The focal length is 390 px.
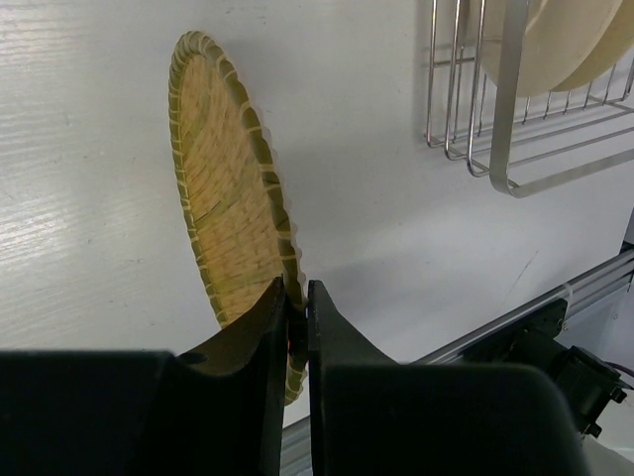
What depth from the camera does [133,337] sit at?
11.56 inches

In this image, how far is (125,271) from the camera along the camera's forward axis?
0.888 feet

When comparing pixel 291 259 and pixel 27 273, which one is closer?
pixel 291 259

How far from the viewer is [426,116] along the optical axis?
1.102 feet

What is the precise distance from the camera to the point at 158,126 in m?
0.244

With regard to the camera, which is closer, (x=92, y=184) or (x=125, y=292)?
(x=92, y=184)

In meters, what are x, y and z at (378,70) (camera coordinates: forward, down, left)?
(0.298, -0.131, -0.049)

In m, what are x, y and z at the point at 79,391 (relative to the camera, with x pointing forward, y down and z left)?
(0.031, 0.012, 0.019)

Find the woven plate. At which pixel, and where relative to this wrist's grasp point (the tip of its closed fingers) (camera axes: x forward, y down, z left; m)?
(228, 228), offset (0.049, -0.024, 0.039)

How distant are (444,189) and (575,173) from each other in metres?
0.119

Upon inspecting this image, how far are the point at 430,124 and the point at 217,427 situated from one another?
33.2 cm

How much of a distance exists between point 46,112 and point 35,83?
0.049 feet

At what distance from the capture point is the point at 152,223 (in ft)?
0.874

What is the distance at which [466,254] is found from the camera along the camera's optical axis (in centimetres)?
43.7

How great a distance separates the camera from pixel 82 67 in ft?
0.706

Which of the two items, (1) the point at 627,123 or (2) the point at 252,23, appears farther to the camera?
(1) the point at 627,123

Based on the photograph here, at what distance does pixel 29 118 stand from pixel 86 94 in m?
0.033

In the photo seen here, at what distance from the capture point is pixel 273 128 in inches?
10.98
